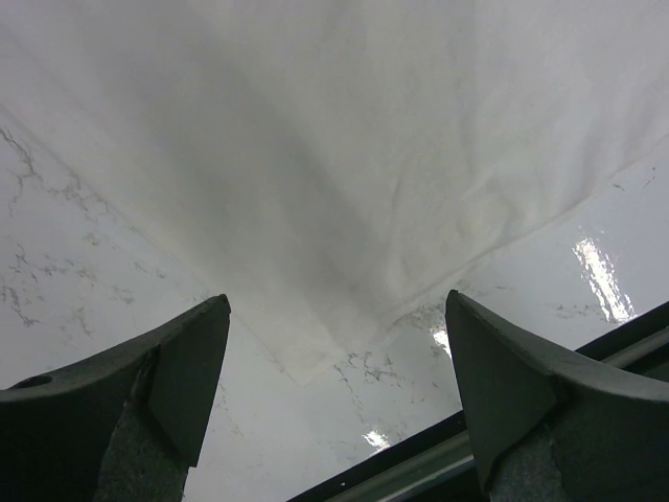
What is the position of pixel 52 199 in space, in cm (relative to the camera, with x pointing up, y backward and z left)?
(2.4, -18.3, 13.0)

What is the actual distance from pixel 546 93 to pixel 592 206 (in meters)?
0.06

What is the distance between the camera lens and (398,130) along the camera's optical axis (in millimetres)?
176

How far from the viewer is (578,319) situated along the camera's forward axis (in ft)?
0.73

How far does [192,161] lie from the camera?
0.585 ft

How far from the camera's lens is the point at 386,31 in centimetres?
15.9

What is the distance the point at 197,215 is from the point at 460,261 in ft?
0.42

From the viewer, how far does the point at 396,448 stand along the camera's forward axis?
263 millimetres

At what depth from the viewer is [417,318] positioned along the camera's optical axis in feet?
0.71

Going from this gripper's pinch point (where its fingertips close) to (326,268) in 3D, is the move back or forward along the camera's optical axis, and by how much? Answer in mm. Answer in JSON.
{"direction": "forward", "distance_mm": 53}

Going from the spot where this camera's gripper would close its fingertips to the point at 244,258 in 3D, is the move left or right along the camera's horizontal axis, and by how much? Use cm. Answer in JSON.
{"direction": "left", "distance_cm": 4.5}

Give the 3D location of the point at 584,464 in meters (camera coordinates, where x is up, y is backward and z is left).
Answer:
(-0.034, -0.066, -0.040)

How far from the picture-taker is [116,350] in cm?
9.4

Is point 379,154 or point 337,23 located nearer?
point 337,23

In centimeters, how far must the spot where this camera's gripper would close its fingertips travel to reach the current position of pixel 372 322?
7.3

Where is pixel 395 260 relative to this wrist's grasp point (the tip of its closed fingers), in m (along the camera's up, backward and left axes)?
(0.014, -0.053, -0.029)

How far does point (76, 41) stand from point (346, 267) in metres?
0.14

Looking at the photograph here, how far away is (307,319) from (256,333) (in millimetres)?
29

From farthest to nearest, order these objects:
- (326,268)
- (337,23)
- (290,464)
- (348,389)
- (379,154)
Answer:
(290,464) > (348,389) > (326,268) > (379,154) > (337,23)

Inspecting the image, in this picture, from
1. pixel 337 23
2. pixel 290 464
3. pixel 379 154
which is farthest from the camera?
pixel 290 464

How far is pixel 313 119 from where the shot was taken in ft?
0.57

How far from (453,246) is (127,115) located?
156mm

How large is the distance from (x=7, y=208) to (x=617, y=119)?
274 mm

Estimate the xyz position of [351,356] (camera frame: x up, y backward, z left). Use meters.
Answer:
(-0.057, -0.227, -0.006)

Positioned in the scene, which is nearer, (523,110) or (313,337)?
(523,110)

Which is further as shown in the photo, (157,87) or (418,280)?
(418,280)

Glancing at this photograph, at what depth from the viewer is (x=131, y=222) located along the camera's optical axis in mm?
189
